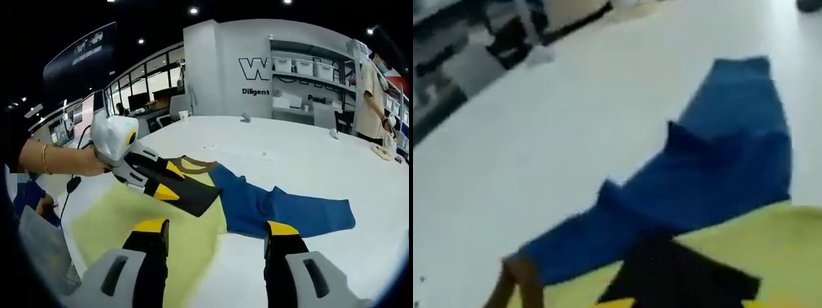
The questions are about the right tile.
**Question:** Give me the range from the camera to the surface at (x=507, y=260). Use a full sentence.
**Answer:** In this image, the depth of the surface at (x=507, y=260) is roughly 23.1 cm.

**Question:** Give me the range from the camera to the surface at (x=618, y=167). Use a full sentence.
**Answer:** In this image, the depth of the surface at (x=618, y=167) is roughly 30.3 cm.

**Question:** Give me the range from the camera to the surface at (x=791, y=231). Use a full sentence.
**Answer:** In this image, the depth of the surface at (x=791, y=231) is roughly 17.1 cm.

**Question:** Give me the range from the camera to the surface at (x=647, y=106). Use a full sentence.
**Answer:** In this image, the depth of the surface at (x=647, y=106) is roughly 39.3 cm.

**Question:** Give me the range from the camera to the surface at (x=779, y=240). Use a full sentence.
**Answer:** In this image, the depth of the surface at (x=779, y=240) is roughly 16.9 cm.

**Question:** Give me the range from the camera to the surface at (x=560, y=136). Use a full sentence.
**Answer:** In this image, the depth of the surface at (x=560, y=136) is roughly 41.0 cm.

